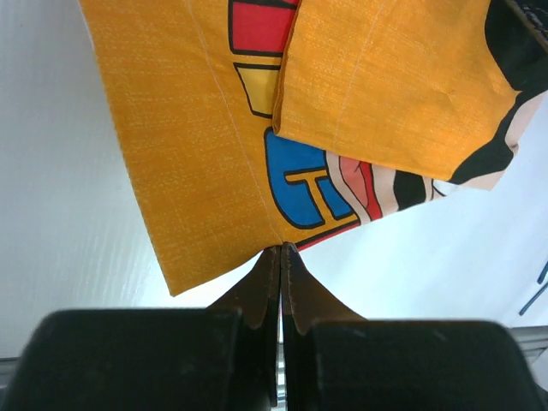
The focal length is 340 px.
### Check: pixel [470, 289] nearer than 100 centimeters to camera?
Yes.

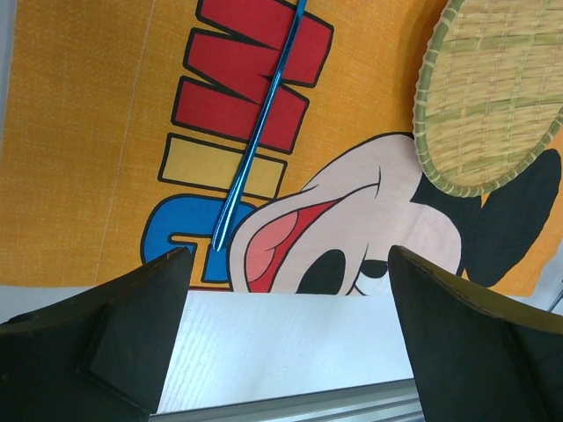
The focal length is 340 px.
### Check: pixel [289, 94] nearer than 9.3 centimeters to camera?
No.

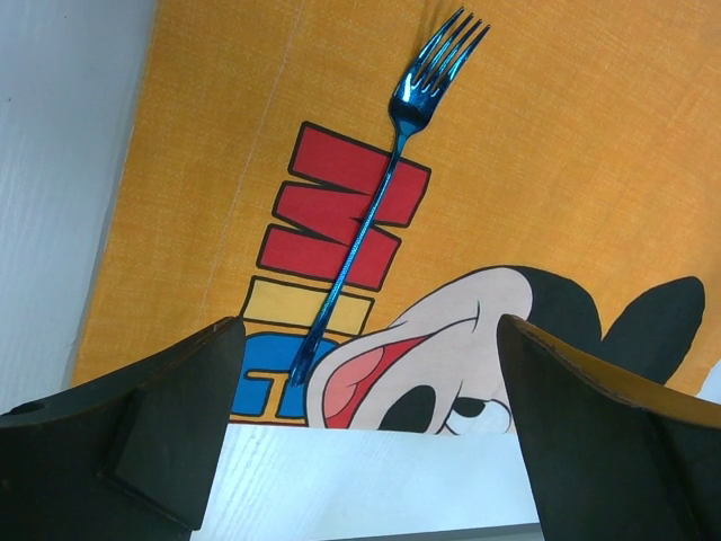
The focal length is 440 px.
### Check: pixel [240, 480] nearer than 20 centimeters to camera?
No.

